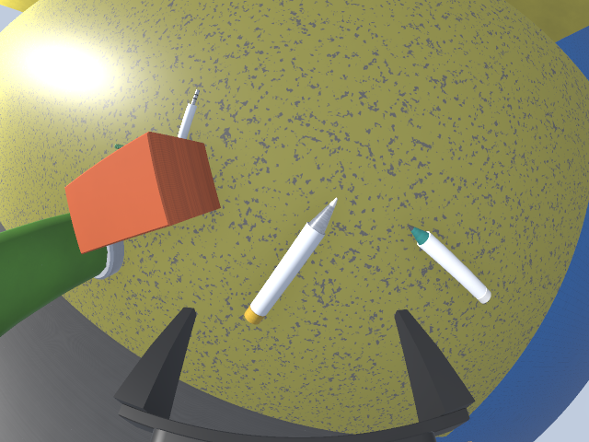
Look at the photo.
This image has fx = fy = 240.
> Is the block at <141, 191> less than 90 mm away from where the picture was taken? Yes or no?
No
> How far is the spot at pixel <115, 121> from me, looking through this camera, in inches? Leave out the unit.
7.5
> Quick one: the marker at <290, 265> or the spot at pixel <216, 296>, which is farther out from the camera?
spot at pixel <216, 296>
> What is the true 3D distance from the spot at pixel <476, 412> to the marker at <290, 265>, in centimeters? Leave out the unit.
223.1
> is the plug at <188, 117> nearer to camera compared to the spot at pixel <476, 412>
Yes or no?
Yes
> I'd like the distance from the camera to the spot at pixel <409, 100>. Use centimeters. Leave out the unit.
16.0
